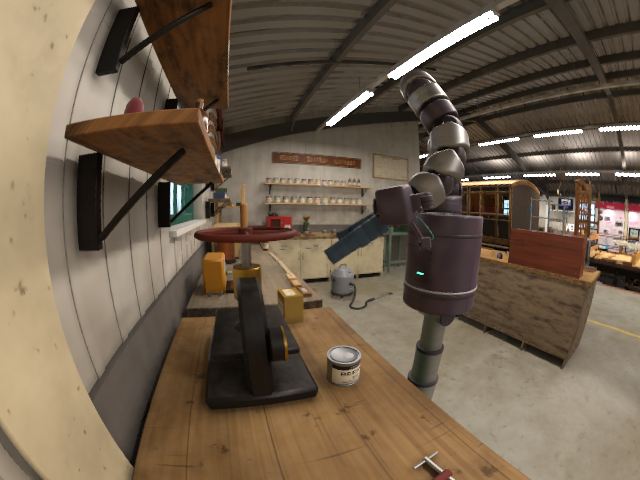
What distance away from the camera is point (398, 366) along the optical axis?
1.906 m

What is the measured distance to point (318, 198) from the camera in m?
4.743

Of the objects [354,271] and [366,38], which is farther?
[354,271]

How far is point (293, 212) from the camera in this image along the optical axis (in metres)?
4.827

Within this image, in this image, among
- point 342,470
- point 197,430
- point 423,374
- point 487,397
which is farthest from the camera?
point 487,397

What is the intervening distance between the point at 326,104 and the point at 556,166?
972.1 cm

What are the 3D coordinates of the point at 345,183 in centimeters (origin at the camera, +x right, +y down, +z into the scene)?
(51.0, -113.0, 490.6)

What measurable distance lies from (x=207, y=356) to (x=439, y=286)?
793mm

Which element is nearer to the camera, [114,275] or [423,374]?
[114,275]

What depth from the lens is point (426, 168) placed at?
1.530ft

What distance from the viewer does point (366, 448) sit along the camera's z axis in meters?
0.378

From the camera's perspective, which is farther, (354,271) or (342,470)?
(354,271)

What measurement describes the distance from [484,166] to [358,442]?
12.974 m

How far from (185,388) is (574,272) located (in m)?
2.668

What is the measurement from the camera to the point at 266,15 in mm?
1470

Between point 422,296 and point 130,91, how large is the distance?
1104 millimetres

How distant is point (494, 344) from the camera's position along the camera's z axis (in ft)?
6.625

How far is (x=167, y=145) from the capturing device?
35.3 centimetres

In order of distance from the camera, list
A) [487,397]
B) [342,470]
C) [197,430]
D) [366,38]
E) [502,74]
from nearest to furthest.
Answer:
[342,470], [197,430], [487,397], [366,38], [502,74]

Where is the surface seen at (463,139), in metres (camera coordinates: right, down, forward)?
(0.296, -0.207, 0.429)

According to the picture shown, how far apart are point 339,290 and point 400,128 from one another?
165.78 inches

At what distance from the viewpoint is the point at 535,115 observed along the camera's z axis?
16.028 ft

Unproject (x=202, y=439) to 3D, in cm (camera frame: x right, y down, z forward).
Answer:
(-24.7, 41.9, 36.7)
